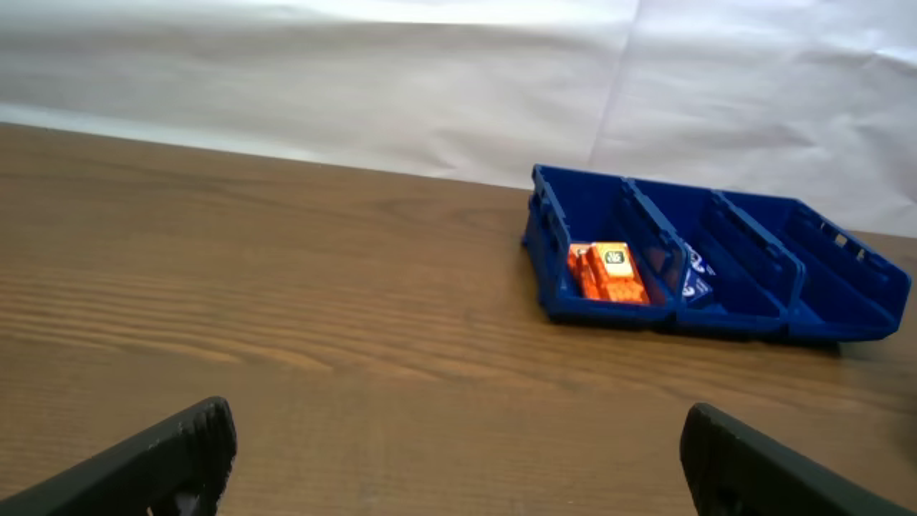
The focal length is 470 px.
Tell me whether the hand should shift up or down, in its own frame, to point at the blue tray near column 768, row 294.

down

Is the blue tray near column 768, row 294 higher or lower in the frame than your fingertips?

higher

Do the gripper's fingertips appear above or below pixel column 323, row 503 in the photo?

above

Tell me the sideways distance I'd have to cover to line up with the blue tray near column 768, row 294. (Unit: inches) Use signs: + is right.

10.0

